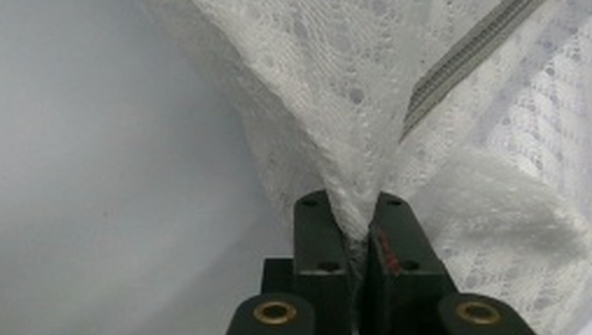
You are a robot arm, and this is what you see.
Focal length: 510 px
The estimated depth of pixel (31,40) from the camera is 12.5 centimetres.
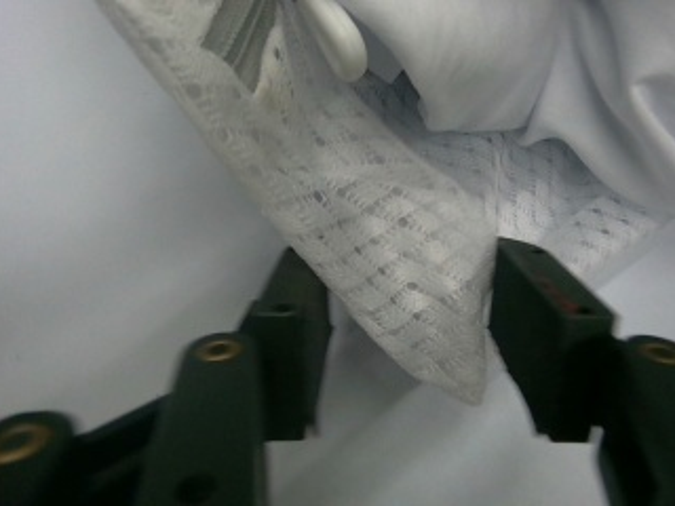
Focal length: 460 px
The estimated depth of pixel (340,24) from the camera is 7.5 centimetres.
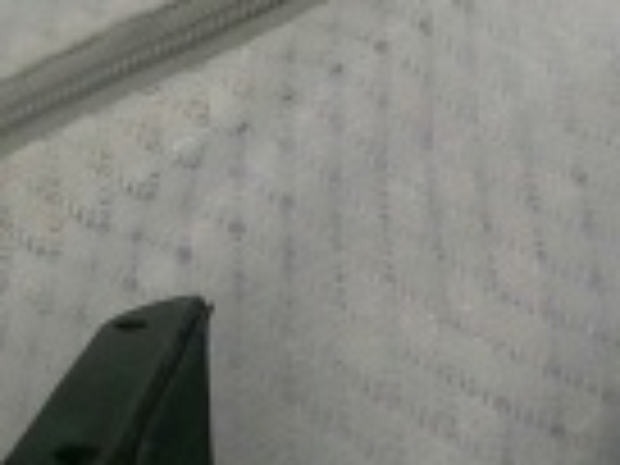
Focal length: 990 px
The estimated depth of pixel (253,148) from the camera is 13.3 centimetres.
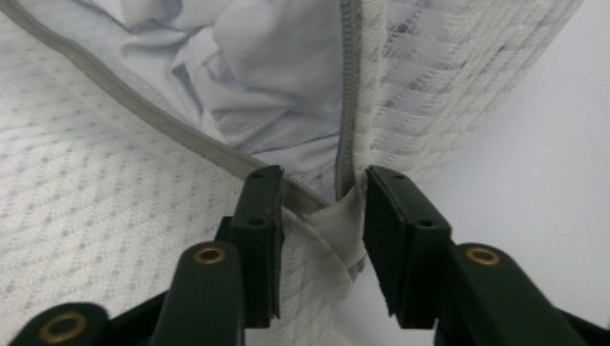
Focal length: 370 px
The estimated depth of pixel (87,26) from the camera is 14.9 centimetres.
